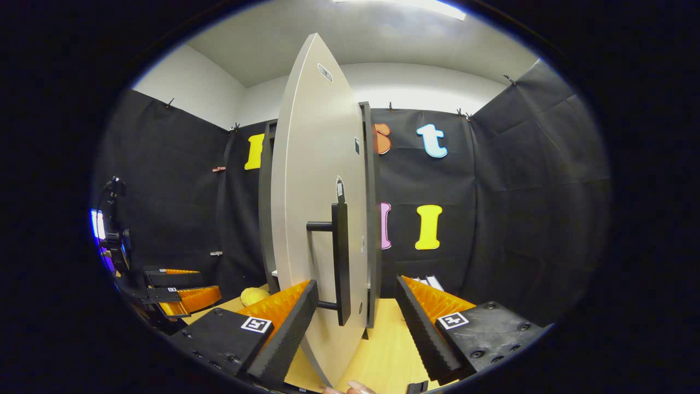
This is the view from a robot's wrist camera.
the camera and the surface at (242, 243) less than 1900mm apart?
Yes.

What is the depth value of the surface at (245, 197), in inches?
42.8

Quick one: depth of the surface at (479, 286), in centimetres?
77.0

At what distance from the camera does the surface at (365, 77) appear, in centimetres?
130.1

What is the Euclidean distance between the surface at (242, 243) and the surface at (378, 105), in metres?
1.578

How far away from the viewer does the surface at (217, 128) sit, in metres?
1.054

